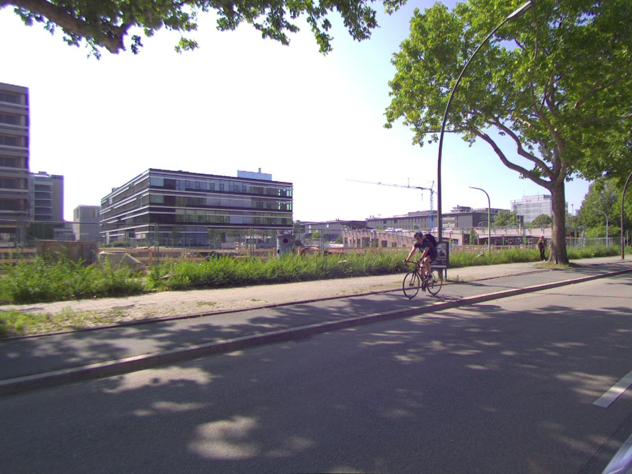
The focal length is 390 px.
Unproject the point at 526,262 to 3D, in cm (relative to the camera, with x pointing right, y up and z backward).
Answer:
(1246, -145, -2260)

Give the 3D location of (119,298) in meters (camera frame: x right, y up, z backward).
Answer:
(-4.67, -1.40, -9.61)

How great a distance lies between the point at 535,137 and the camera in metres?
27.7

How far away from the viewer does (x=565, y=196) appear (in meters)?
20.8

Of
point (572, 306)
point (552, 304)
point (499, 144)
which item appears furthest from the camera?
point (499, 144)

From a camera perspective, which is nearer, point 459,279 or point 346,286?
point 346,286

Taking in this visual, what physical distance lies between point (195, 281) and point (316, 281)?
3.85 meters

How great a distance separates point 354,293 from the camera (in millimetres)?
10221

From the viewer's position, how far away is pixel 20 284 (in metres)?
9.32

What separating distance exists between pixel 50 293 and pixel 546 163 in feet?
72.9

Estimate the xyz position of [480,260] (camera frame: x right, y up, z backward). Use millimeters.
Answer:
(9202, -1242, -21423)

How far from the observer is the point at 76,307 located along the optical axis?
8226 mm

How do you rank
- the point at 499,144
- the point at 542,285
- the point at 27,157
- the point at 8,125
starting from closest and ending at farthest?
the point at 542,285, the point at 499,144, the point at 8,125, the point at 27,157

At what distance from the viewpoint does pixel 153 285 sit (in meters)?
11.7

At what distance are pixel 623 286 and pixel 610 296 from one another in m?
3.63

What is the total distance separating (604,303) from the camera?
30.4ft

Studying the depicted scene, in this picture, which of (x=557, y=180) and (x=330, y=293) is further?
(x=557, y=180)

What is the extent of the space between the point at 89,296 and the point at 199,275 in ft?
9.65

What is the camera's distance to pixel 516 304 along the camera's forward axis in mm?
9400

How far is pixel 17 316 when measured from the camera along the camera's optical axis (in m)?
6.70

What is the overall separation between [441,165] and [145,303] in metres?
10.4

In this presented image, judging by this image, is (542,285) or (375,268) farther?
(375,268)

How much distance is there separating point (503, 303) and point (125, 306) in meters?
8.65
